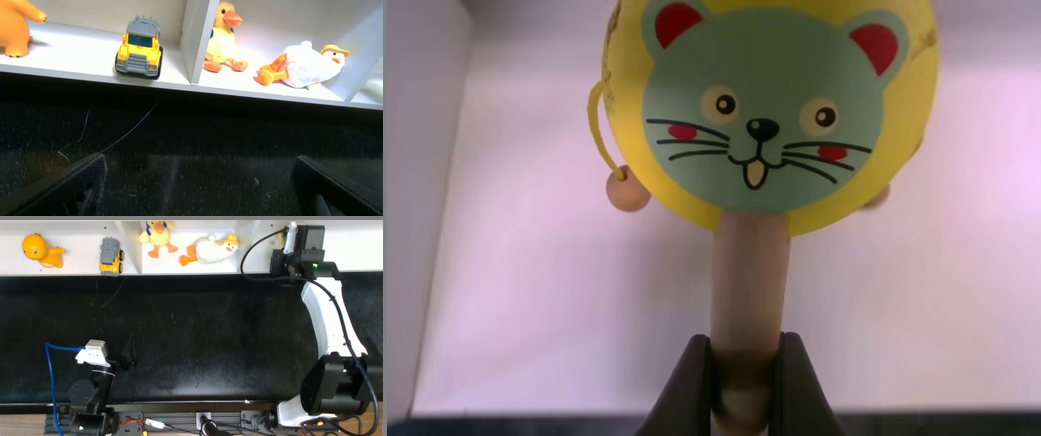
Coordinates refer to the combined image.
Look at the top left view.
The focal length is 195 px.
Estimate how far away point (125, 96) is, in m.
0.390
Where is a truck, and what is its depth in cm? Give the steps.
Pixel: (139, 46)
Opposite edges: (136, 75), (146, 18)
Apparent span = √((146 - 136)² + (75 - 18)²) = 58 px
Actual span ≈ 8.4 cm
Distance = focal length × actual span / apparent span = 195 × 8.4 / 58 = 28.2 cm
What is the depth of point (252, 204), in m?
0.255
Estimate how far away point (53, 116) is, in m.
0.308
